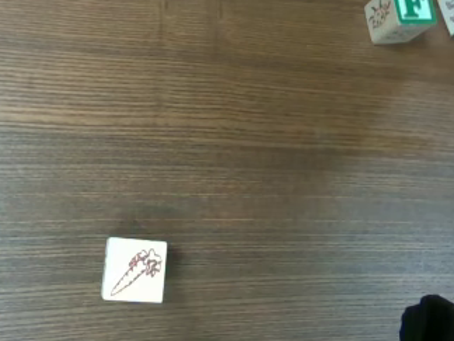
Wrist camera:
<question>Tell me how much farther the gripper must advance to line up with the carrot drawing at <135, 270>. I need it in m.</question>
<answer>0.106 m</answer>
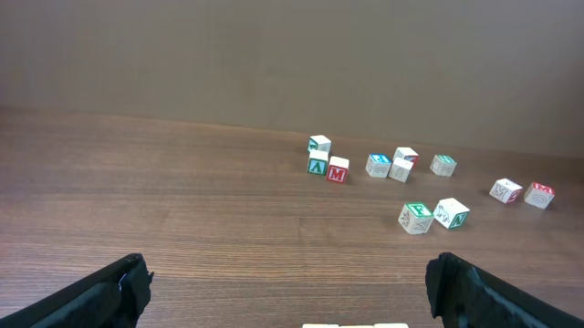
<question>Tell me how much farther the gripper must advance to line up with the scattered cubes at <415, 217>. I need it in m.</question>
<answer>0.240 m</answer>
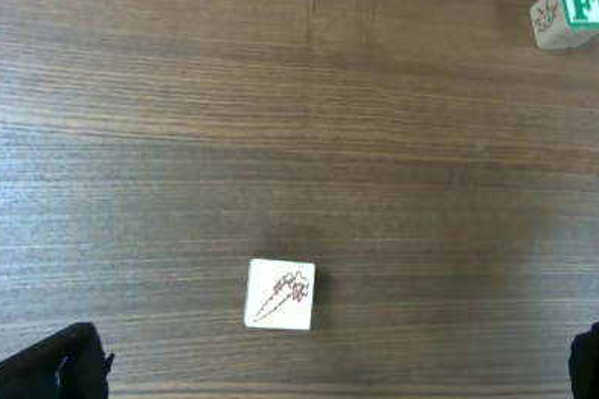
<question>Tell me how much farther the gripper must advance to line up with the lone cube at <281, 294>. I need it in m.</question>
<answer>0.106 m</answer>
